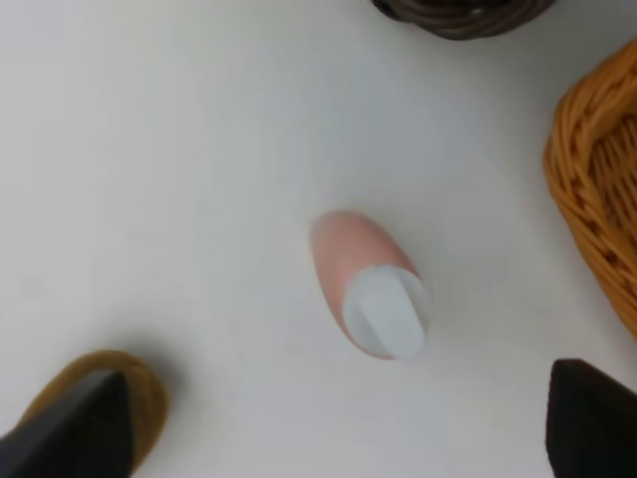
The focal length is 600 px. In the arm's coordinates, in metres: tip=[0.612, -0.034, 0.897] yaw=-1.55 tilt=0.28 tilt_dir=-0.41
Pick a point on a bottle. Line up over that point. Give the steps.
Bottle: at (370, 289)
Spot straight below the gripper: (282, 254)
Error right in the image ≈ 0.024 m
Error up in the image ≈ 0.003 m
Image right, in the arm's axes = (cos(yaw), sin(yaw)) = (cos(-1.55), sin(-1.55)) = (0.021, -1.000)
Image up, in the arm's axes = (-sin(yaw), cos(yaw)) = (1.000, 0.021)
Move = error right · image right + error up · image up = 0.024 · (0.021, -1.000) + 0.003 · (1.000, 0.021) = (0.004, -0.024) m
Goal = tip + move = (0.612, -0.034) + (0.004, -0.024) = (0.616, -0.058) m
Length of the move = √(0.004² + (-0.024)²) = 0.024 m
Lined up to begin with (within 0.02 m)? 0.024 ≥ 0.02, so no
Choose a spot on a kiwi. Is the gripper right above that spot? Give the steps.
Kiwi: at (150, 400)
Spot straight below the gripper: (282, 254)
Error right in the image ≈ -0.060 m
Error up in the image ≈ -0.057 m
Image right, in the arm's axes = (cos(yaw), sin(yaw)) = (cos(-1.55), sin(-1.55)) = (0.021, -1.000)
Image up, in the arm's axes = (-sin(yaw), cos(yaw)) = (1.000, 0.021)
Move = error right · image right + error up · image up = -0.060 · (0.021, -1.000) + (-0.057) · (1.000, 0.021) = (-0.058, 0.059) m
Goal = tip + move = (0.612, -0.034) + (-0.058, 0.059) = (0.554, 0.025) m
Length of the move = √((-0.058)² + 0.059²) = 0.083 m
Lined up (within 0.02 m)? 0.083 ≥ 0.02, so no
